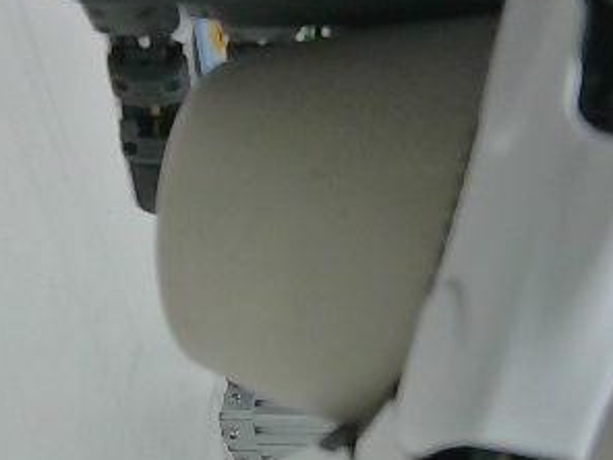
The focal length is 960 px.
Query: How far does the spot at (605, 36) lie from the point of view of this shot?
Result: 7.6 centimetres
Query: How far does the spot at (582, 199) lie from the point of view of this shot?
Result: 7.9 centimetres
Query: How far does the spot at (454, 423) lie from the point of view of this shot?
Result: 8.9 centimetres
